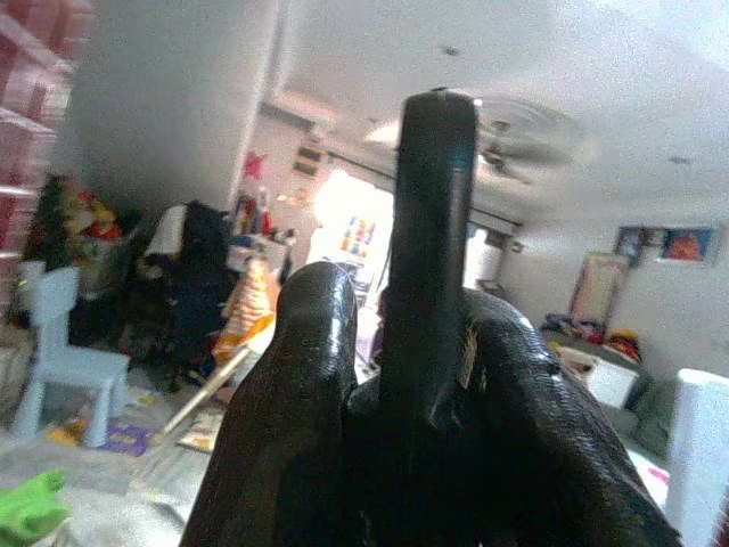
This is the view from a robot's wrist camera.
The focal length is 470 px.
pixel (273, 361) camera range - 0.068 meters
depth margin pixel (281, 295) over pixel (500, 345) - 0.023 meters
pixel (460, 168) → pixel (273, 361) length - 0.039 meters
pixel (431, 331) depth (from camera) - 0.066 meters
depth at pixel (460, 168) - 0.068 meters
